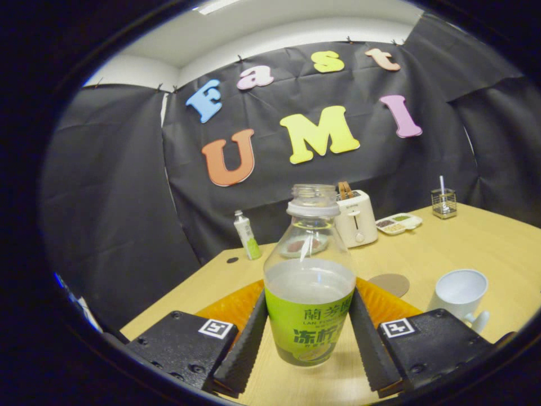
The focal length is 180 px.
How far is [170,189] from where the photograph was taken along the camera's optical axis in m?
0.919

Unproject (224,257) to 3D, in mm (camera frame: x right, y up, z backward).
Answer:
(-210, -268, -746)

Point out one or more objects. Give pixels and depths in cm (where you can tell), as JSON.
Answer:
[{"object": "wire holder", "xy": [443, 203]}, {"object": "small divided tray", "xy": [399, 223], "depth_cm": 53.0}, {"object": "wooden table", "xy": [497, 247]}, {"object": "white toaster", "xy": [357, 217], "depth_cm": 48.3}, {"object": "round brown coaster", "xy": [390, 284], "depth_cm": 27.2}, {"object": "white cup", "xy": [459, 293]}]

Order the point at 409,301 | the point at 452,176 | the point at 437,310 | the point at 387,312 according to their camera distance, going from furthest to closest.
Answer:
the point at 452,176 → the point at 409,301 → the point at 387,312 → the point at 437,310

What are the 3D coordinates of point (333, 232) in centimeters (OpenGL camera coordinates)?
(3.9, -2.1, -10.6)

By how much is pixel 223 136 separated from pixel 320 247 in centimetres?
98.6

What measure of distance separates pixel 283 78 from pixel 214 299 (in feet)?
4.015

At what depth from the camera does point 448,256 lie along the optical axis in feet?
0.810

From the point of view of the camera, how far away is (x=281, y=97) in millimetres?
839

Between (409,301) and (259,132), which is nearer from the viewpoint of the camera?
(409,301)

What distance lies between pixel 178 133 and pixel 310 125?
787 mm

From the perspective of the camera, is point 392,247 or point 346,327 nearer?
point 346,327

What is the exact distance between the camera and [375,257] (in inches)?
15.87

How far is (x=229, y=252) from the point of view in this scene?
0.814 meters

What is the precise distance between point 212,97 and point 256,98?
0.322m

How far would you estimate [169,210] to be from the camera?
87.4cm

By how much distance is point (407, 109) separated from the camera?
62.2 centimetres

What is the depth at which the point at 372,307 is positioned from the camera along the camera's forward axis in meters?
0.079
